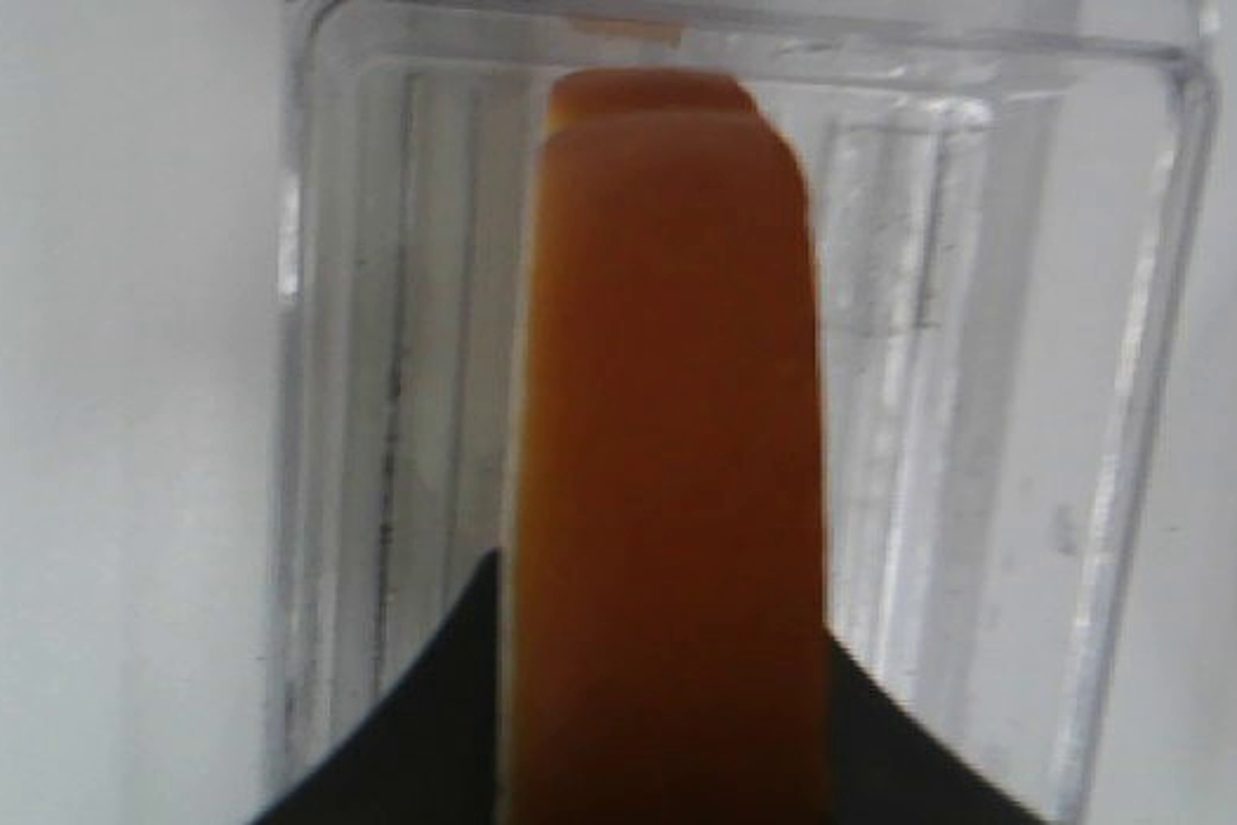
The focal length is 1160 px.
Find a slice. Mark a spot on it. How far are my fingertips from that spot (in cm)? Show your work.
Where the fingertips would meet: pixel (618, 631), depth ≈ 12.1 cm
Slice: pixel (663, 788), depth ≈ 6.6 cm
Ahead = object depth − fingertip depth = 6.6 − 12.1 = -5.5 cm
Right of the fingertips ≈ 0.3 cm
Down from the fingertips ≈ -0.6 cm
Straight-line distance = √(ahead² + right² + down²) = √((-5.5)² + 0.3² + (-0.6)²) = 5.5 cm
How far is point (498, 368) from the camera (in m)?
0.21
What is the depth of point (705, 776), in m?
0.07
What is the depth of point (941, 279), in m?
0.23
